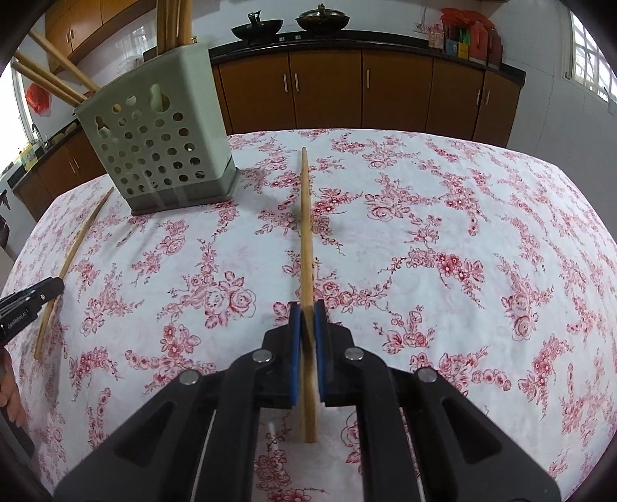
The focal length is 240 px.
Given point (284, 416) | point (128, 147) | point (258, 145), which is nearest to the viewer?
point (284, 416)

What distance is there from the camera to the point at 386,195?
196 millimetres

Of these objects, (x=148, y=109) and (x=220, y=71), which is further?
(x=220, y=71)

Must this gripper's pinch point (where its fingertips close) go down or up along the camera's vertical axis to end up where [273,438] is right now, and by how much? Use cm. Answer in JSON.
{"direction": "down", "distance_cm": 5.3}

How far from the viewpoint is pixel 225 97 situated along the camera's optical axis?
3.464ft

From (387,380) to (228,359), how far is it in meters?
0.090

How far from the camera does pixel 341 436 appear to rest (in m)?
0.087

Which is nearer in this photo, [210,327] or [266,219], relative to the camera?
[210,327]

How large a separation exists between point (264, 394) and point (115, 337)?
143 millimetres

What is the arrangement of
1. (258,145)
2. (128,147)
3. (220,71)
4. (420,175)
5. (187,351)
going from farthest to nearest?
1. (220,71)
2. (258,145)
3. (420,175)
4. (128,147)
5. (187,351)

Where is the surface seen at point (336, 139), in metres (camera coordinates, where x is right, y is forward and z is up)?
(0.036, 0.273, 0.140)

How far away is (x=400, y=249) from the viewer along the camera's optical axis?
156 millimetres

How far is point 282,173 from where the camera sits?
0.228 meters

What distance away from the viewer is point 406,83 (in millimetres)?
979

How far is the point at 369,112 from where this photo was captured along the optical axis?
1.143 meters

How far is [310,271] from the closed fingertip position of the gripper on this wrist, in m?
0.029

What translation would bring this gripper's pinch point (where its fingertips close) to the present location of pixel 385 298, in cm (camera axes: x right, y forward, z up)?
(4.5, 0.5, 0.9)

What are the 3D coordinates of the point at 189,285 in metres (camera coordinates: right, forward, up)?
(-0.081, 0.148, -0.023)

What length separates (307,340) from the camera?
0.109 m

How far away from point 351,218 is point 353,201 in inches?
0.84

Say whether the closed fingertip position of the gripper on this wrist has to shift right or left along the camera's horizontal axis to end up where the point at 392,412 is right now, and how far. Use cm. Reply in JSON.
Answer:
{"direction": "right", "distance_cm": 2.1}

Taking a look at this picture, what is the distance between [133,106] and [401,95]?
4.489 ft

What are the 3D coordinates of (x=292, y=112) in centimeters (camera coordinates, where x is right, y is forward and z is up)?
(-8.3, 115.3, 77.6)

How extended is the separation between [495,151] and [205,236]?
0.429 metres

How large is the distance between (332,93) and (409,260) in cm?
125.8

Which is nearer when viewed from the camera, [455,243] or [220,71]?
[455,243]

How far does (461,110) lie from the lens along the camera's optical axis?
3.413 ft
